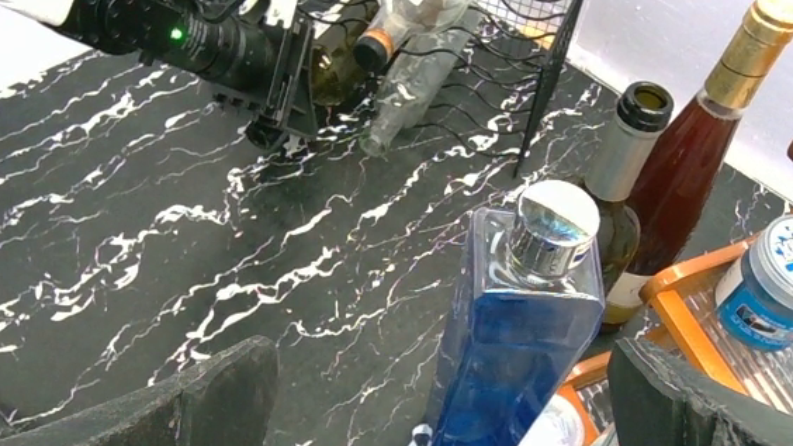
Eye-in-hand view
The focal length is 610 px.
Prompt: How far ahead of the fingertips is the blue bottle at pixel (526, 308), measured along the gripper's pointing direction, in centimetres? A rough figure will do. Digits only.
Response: 8

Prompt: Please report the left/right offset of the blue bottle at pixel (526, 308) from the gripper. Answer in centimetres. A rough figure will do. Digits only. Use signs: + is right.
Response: 3

